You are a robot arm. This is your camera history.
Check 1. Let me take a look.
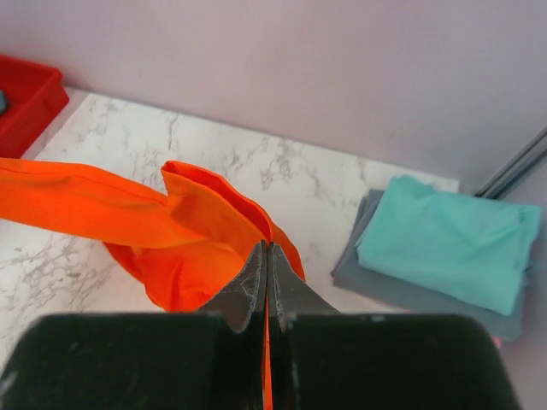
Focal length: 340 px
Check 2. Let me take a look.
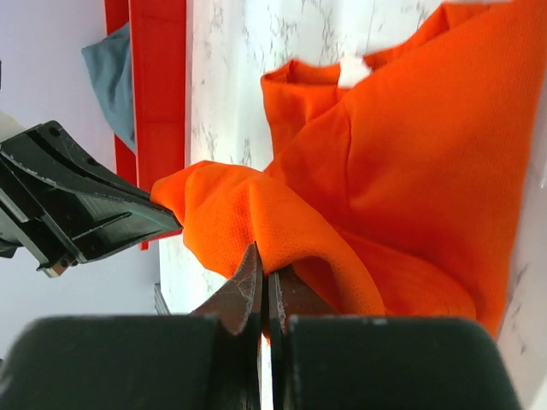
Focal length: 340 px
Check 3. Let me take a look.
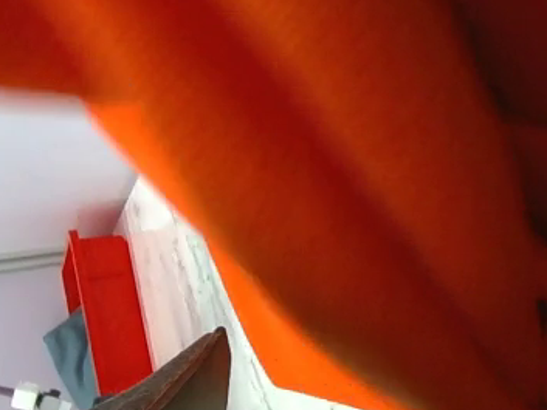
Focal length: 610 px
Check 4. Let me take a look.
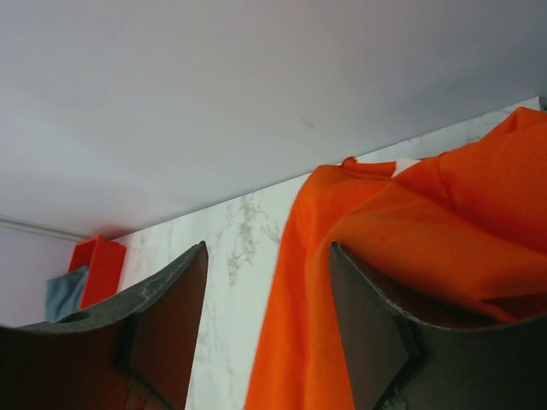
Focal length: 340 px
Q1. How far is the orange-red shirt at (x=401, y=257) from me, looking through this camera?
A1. 116 millimetres

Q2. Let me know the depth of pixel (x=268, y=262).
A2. 424 millimetres

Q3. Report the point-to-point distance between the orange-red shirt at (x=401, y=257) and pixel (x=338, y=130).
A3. 220 millimetres

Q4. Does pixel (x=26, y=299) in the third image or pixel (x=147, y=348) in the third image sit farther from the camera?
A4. pixel (x=26, y=299) in the third image

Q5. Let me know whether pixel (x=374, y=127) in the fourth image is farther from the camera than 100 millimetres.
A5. yes

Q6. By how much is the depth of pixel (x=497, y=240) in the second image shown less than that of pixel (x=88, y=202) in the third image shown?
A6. 744 millimetres

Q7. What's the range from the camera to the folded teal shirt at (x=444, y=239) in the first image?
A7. 469 millimetres

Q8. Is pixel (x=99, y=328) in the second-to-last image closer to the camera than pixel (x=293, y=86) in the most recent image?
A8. no

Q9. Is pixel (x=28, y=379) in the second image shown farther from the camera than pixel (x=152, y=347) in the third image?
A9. no

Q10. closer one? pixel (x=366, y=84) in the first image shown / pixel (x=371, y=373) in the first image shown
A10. pixel (x=371, y=373) in the first image shown

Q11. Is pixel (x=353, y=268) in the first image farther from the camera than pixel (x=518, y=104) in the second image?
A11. yes

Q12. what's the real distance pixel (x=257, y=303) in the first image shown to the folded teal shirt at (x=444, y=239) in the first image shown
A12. 458 millimetres

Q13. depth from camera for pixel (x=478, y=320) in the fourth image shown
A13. 68 millimetres

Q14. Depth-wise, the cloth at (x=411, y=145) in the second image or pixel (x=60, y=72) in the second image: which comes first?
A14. the cloth at (x=411, y=145) in the second image

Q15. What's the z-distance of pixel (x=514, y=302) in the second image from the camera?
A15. 149 millimetres

